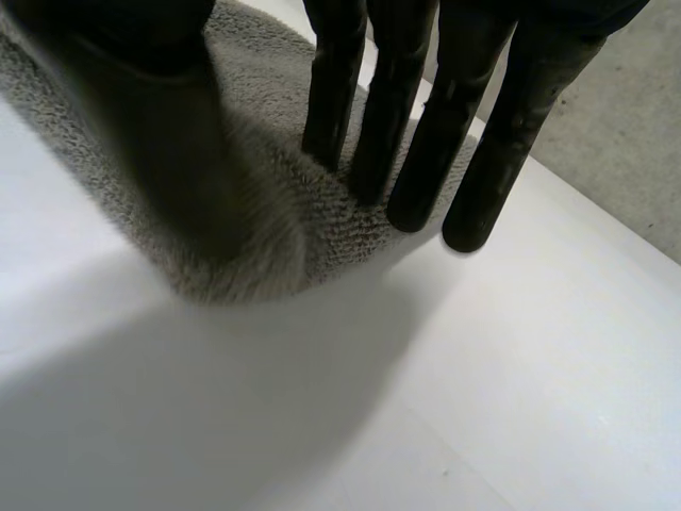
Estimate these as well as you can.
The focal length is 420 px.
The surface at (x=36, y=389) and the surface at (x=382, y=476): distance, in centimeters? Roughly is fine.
approximately 9 cm
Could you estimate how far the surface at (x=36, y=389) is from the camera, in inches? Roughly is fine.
approximately 4 in
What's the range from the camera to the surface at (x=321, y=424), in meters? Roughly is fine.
approximately 0.12 m
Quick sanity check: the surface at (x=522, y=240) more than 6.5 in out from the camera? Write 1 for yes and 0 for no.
1
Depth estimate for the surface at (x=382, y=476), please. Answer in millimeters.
approximately 116 mm
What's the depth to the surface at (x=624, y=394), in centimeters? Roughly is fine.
approximately 21 cm
